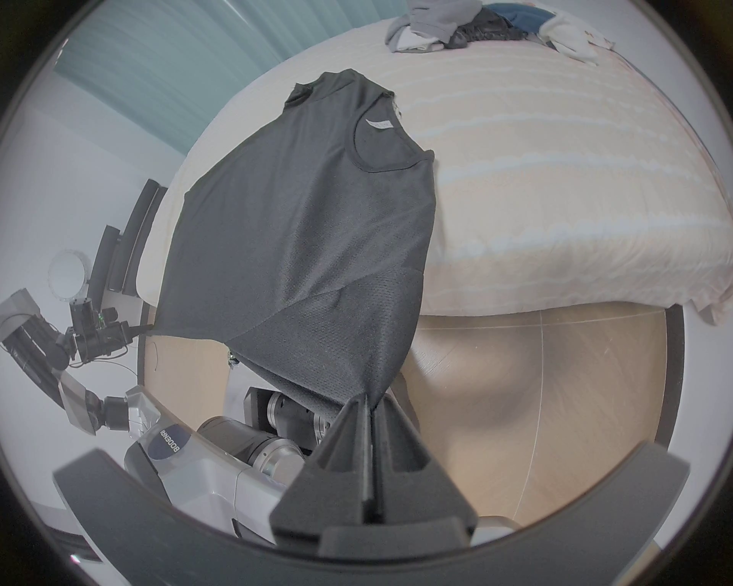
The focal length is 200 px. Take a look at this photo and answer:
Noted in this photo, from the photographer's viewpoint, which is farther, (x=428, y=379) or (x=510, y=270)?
(x=428, y=379)

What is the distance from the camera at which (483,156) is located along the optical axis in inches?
5.94

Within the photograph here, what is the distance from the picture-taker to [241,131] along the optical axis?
40.9cm

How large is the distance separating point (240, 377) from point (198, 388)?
889 mm

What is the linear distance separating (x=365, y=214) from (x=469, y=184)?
0.333ft

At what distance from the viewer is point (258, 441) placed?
0.239 meters

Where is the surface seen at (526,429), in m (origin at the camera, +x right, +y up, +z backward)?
(0.425, -0.359, -0.368)

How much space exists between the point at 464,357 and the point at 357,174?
19.40 inches

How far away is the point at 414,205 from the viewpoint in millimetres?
166

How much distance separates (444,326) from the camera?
0.522 metres

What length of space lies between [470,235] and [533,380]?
0.503 m

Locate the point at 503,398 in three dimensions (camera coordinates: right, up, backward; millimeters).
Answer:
(356, -274, -414)

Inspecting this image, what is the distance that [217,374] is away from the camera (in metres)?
0.832

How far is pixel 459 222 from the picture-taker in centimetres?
15.7

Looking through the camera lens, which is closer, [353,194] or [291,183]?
[353,194]

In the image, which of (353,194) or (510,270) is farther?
(353,194)

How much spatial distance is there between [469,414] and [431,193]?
21.07 inches

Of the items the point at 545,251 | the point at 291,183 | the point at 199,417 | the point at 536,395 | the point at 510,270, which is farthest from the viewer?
the point at 199,417

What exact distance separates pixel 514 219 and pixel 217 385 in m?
1.254

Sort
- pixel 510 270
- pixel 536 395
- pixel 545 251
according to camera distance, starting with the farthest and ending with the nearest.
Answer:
1. pixel 536 395
2. pixel 510 270
3. pixel 545 251

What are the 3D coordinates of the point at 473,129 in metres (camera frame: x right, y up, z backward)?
(0.118, 0.179, -0.161)

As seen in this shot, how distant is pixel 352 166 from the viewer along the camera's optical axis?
8.02 inches

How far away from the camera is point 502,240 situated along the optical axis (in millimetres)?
146
